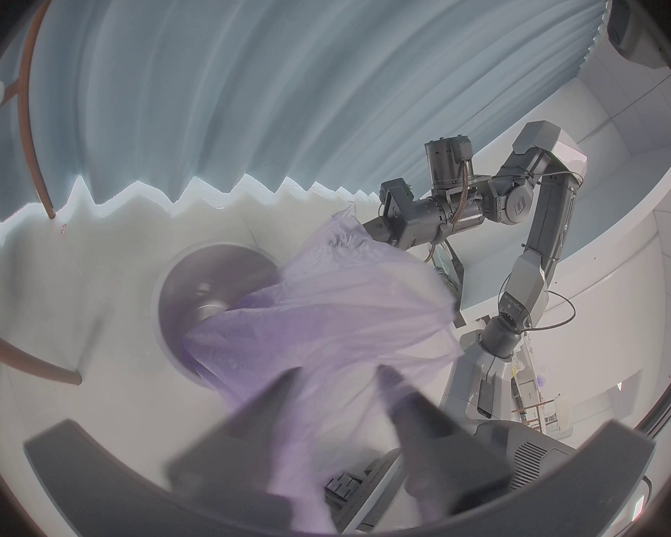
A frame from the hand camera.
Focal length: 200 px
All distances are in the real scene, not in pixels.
Q: Checking: how far is pixel (201, 174) from pixel (291, 213)?
A: 370 millimetres
Q: what depth is pixel (291, 213) at
A: 784 millimetres
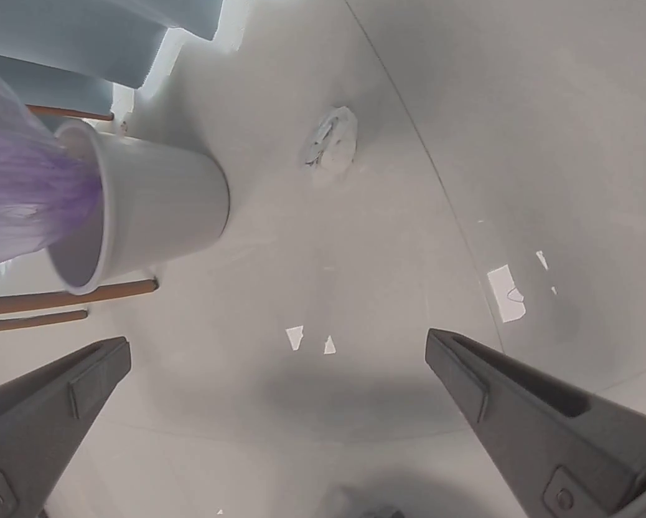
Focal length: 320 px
Q: Checking: how far is pixel (237, 353) from pixel (308, 132)?
A: 397 millimetres
Q: what depth is pixel (245, 230) at
A: 514 millimetres
